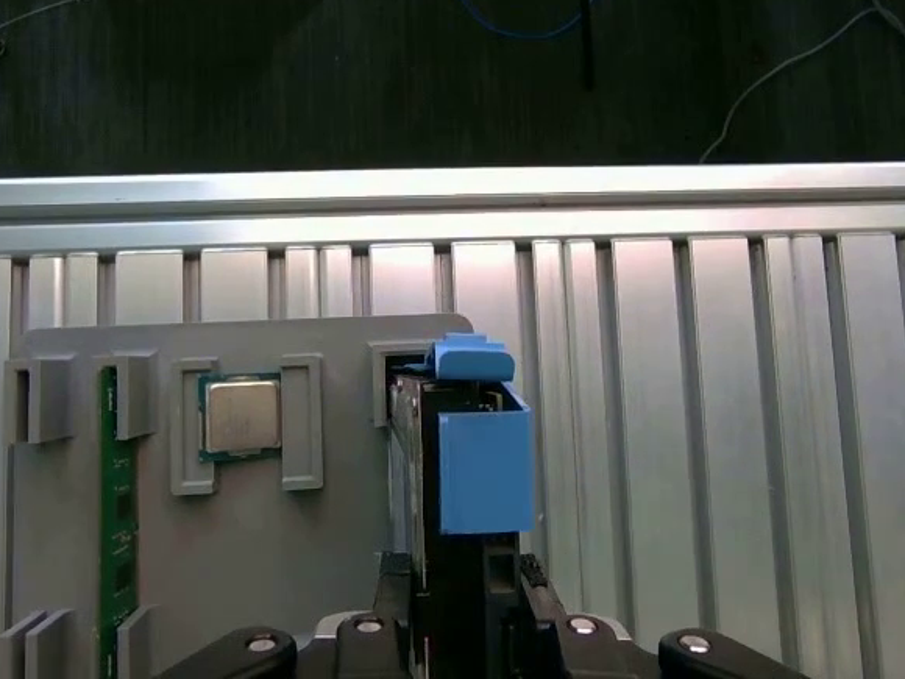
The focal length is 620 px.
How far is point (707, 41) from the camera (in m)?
1.20
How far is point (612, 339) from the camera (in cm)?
30.2
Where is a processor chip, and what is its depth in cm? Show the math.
Location: (241, 406)
Endpoints: (238, 377), (240, 455)
Size in pixels = √((240 - 238)² + (455 - 377)²) = 78 px
Physical size ≈ 3.4 cm
Depth = focal length × physical size / size in pixels = 620 × 3.4 / 78 = 27.0 cm
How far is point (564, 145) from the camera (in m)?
1.16
